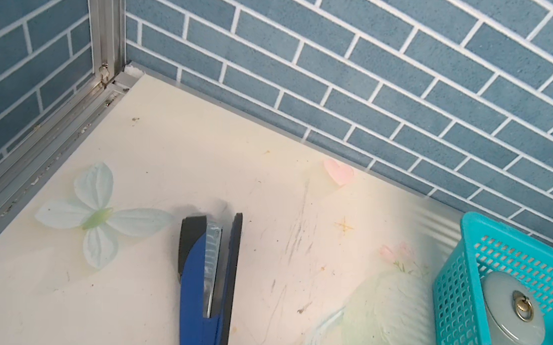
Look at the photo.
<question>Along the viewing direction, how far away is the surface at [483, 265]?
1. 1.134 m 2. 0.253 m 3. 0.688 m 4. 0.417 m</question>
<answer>4. 0.417 m</answer>
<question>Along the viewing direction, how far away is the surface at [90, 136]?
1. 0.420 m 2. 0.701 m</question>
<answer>1. 0.420 m</answer>
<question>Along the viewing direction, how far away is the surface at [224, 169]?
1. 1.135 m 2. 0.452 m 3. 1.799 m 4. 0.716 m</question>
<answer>2. 0.452 m</answer>
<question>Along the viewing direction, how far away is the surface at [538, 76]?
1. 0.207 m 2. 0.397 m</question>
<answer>2. 0.397 m</answer>
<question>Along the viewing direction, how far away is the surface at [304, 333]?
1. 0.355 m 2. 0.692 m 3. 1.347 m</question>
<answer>1. 0.355 m</answer>
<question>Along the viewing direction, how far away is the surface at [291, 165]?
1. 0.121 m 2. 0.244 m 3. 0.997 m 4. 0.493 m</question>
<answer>4. 0.493 m</answer>
